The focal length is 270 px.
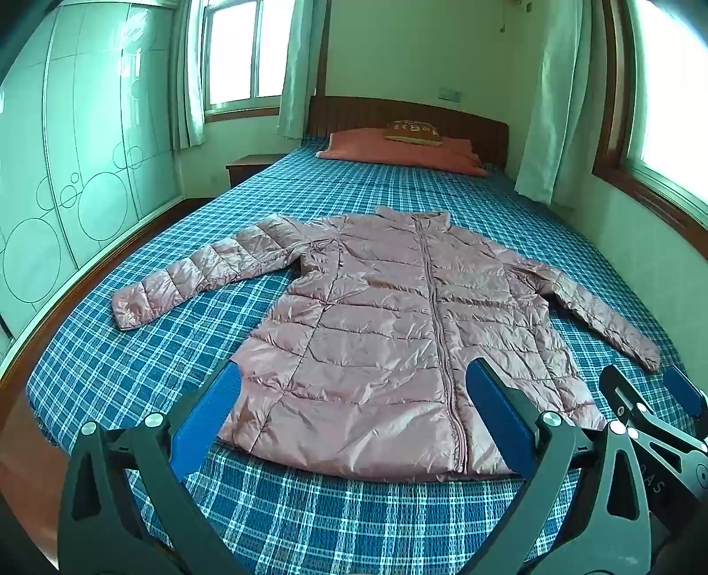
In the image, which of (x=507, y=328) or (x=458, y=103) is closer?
(x=507, y=328)

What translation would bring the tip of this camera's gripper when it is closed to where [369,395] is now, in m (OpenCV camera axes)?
(0.016, 0.073, 0.126)

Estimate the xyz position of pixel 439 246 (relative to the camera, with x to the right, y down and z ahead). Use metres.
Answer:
(0.172, -0.082, 0.521)

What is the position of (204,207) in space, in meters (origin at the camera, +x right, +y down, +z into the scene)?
(-0.500, -0.269, 0.782)

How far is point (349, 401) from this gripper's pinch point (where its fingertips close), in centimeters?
14.2

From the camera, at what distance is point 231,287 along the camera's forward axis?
1.337ft

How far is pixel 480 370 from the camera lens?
10.2 cm

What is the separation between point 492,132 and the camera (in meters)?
1.725

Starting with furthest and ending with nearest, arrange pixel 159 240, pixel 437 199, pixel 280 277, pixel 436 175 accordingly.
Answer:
1. pixel 436 175
2. pixel 437 199
3. pixel 159 240
4. pixel 280 277

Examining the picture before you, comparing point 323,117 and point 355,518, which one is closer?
point 355,518

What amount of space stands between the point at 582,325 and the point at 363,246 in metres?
0.443

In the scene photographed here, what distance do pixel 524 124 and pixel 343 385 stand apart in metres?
2.083

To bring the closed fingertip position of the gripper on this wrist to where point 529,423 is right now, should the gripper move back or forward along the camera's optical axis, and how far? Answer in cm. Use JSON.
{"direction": "back", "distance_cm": 6.5}

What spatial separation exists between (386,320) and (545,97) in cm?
95.0

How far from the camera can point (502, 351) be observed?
303 mm

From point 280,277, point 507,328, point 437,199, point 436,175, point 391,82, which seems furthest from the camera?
point 391,82

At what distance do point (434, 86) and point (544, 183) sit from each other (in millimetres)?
1461

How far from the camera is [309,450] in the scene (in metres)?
0.208

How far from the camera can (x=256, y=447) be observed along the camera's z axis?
21.1 cm

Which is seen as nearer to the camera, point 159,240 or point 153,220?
point 159,240

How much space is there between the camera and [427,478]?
0.629ft

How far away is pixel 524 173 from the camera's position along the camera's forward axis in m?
0.892

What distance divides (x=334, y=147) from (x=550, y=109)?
1.344 m

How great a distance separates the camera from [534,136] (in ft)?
2.391

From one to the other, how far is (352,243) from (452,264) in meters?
0.191

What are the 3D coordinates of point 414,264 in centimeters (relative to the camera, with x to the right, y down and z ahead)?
(10.6, -3.9, 46.3)

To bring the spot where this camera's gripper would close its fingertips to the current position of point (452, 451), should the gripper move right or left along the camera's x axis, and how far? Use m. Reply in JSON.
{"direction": "right", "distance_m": 0.086}
